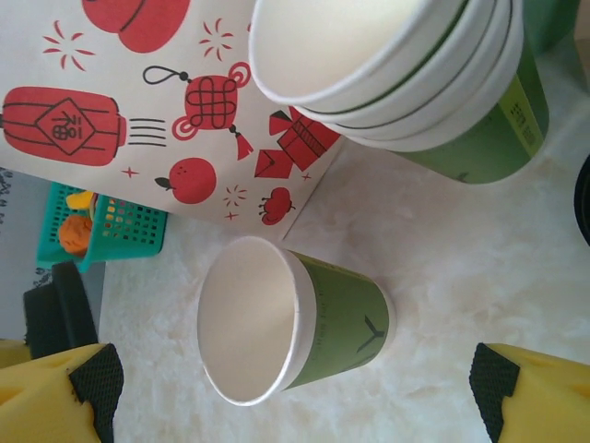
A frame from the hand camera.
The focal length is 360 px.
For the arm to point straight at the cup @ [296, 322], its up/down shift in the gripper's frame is 1.5 inches down.
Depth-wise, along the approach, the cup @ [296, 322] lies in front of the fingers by 2.4 inches.
